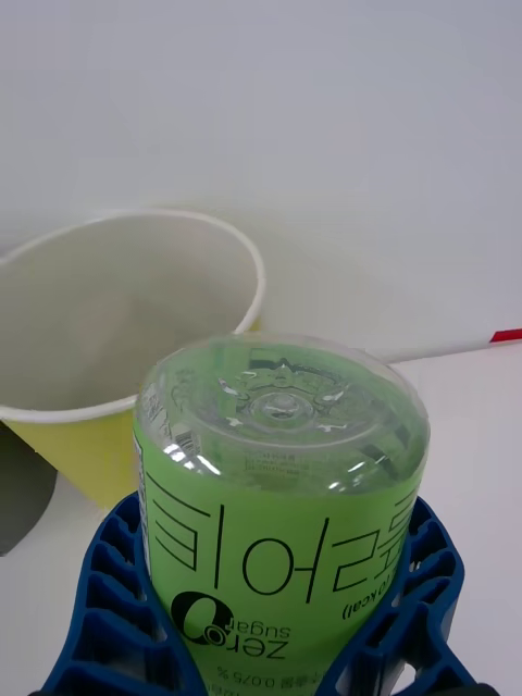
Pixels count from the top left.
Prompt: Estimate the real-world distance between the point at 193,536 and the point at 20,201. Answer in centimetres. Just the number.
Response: 33.4

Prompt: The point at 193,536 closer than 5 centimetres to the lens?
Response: No

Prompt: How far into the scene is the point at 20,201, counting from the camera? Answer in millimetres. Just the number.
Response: 327

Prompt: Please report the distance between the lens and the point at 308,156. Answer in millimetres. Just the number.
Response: 331

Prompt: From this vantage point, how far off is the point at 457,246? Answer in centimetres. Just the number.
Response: 41.2

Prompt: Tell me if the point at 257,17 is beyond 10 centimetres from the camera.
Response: Yes

